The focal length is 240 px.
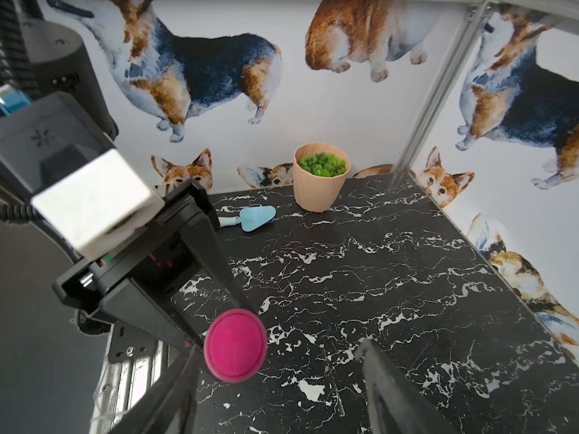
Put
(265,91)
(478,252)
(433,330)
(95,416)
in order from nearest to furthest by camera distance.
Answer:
(95,416) < (433,330) < (265,91) < (478,252)

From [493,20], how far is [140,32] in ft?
2.340

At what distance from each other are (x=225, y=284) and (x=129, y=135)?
1.812ft

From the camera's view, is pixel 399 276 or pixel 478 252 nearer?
pixel 399 276

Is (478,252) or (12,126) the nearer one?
(12,126)

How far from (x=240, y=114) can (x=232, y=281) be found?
0.504m

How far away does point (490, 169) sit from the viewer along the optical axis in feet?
1.927

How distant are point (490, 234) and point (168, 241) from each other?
28.39 inches

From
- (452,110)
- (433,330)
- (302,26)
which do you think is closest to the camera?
(433,330)

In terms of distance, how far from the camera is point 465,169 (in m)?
0.639

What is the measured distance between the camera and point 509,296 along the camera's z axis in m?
0.523

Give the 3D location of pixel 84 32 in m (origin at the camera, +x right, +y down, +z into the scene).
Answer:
(-0.359, -0.302, 0.417)

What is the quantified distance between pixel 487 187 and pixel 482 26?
33.1 cm

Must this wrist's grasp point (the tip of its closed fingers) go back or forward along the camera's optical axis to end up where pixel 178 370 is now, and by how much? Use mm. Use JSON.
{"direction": "back", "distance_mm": 21}

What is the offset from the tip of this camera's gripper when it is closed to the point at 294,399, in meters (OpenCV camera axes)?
(0.010, 0.211, 0.277)

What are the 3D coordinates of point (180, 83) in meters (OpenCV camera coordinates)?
(-0.229, -0.260, 0.502)

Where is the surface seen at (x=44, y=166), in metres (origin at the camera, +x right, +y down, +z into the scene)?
(-0.076, -0.015, 0.073)

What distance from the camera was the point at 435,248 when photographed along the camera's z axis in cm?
58.8

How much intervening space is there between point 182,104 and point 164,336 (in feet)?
1.706

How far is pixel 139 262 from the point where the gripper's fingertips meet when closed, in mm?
102

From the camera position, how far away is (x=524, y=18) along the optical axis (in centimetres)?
49.3

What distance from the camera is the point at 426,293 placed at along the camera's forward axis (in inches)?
19.98

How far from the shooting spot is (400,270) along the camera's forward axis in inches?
21.19

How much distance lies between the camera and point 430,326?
46.5cm

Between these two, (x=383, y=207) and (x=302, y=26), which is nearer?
(x=302, y=26)

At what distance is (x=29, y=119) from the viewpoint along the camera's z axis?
74 millimetres

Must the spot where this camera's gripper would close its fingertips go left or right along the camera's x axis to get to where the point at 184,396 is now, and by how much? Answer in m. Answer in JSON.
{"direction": "left", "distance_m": 0.026}
